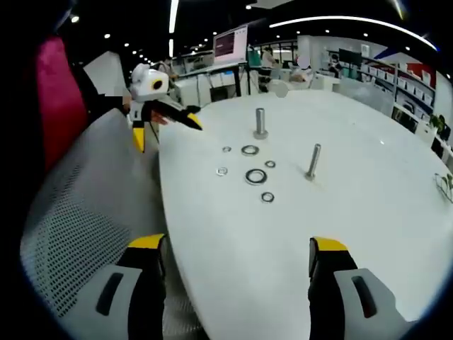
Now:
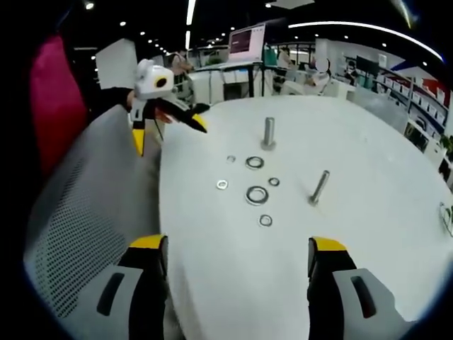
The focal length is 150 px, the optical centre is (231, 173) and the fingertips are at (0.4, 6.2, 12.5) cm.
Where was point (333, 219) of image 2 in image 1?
[331, 191]
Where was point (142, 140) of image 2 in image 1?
[143, 137]
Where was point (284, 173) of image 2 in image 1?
[279, 156]
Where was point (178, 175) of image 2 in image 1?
[177, 169]
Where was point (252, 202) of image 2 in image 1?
[251, 182]
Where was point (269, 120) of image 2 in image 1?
[259, 111]
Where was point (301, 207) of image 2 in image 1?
[299, 184]
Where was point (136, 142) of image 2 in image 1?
[137, 139]
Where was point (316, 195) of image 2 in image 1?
[312, 170]
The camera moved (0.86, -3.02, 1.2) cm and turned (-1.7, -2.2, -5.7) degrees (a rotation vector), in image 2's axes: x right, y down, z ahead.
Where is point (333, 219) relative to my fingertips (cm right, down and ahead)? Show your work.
In image 1: (331, 191)
Lens distortion: too large to triangulate
Estimated depth ≈ 17.6 cm
Right of the camera ≈ 14.8 cm
Down from the camera ≈ 6.8 cm
Offset = (right, down, depth) - fingertips = (14.8, 6.8, 17.6) - (0.4, 6.2, 12.5) = (14.4, 0.6, 5.1) cm
Would the fingertips close on that exact spot? no
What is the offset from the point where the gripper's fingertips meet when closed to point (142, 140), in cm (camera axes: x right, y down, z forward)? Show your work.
In image 1: (143, 137)
Lens distortion: too large to triangulate
Estimated depth ≈ 22.7 cm
Right of the camera ≈ -15.7 cm
Down from the camera ≈ -5.8 cm
Offset = (right, down, depth) - fingertips = (-15.7, -5.8, 22.7) - (0.4, 6.2, 12.5) = (-16.1, -12.0, 10.2) cm
Would the fingertips close on that exact spot? no
